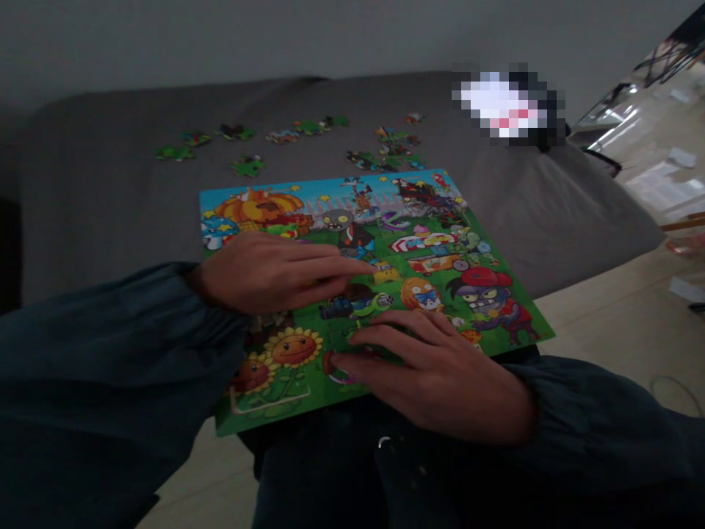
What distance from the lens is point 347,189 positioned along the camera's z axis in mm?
292

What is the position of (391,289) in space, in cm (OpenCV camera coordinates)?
(3.9, 3.3, 22.8)

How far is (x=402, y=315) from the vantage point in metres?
0.174

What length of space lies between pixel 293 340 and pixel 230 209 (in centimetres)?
19.6

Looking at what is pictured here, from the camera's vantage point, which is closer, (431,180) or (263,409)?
(263,409)

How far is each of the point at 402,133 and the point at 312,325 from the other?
1.192 feet

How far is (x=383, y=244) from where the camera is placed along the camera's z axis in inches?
10.09

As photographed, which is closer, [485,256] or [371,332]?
[371,332]

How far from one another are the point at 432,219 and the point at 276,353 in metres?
0.242

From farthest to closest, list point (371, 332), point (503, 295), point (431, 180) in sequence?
point (431, 180) → point (503, 295) → point (371, 332)

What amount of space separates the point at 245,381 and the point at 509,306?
0.249m

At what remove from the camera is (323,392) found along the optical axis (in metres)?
0.190

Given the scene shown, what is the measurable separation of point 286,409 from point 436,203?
307 mm

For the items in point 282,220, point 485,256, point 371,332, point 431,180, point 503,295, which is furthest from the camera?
point 431,180

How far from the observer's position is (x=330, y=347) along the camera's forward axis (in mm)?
207

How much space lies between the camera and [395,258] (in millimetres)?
246

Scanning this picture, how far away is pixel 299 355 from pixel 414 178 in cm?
29.8

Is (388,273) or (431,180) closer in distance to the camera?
(388,273)

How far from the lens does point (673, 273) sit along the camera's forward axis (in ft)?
3.608

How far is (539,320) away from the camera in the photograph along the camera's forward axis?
8.19 inches

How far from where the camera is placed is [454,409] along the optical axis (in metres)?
0.127

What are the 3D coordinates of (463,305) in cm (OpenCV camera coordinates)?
(11.0, 5.4, 22.0)

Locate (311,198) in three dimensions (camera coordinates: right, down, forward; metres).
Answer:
(-0.046, -0.103, 0.284)
